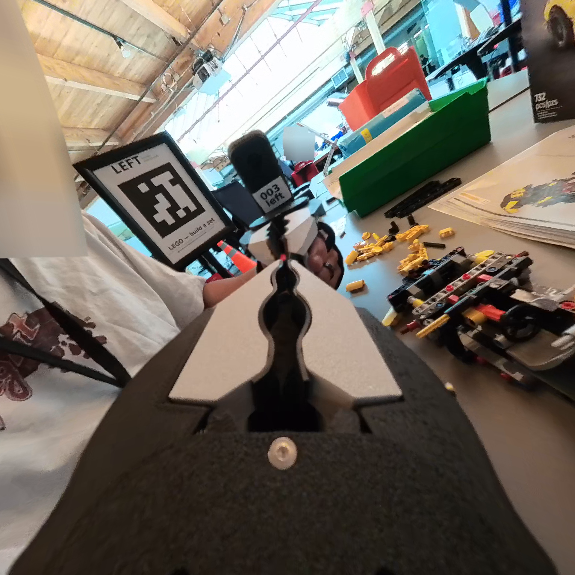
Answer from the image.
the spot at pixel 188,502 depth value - 43 millimetres
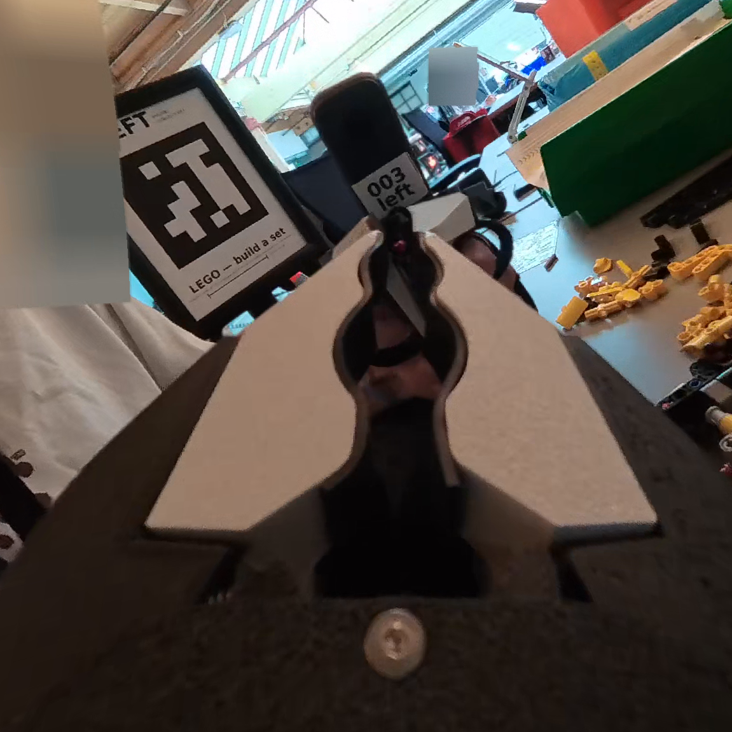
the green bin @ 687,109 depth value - 423 millimetres
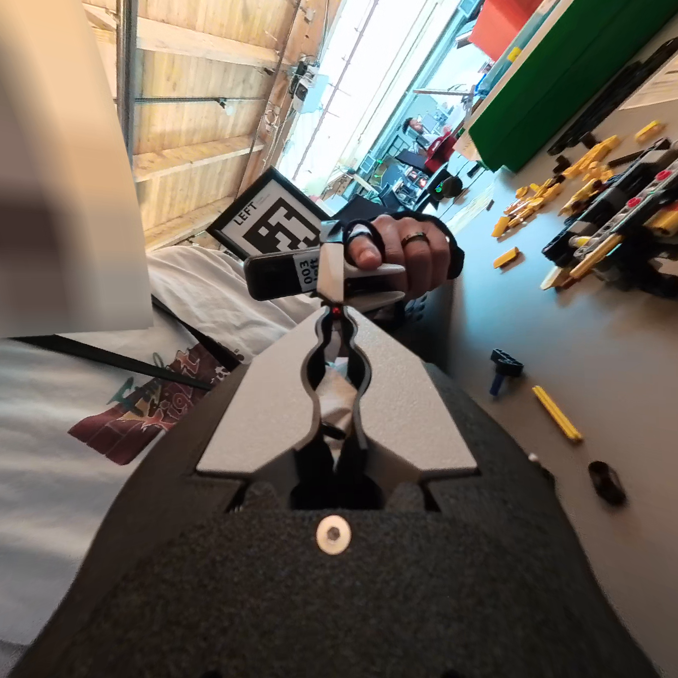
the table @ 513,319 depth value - 227 millimetres
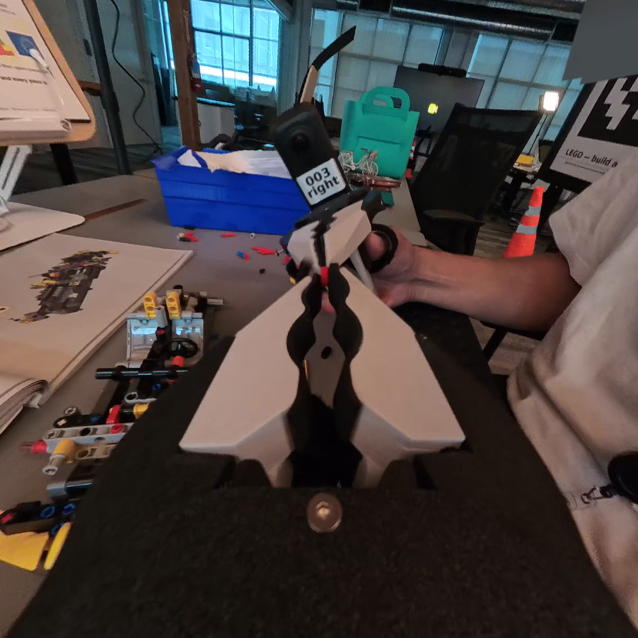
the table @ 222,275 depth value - 392 millimetres
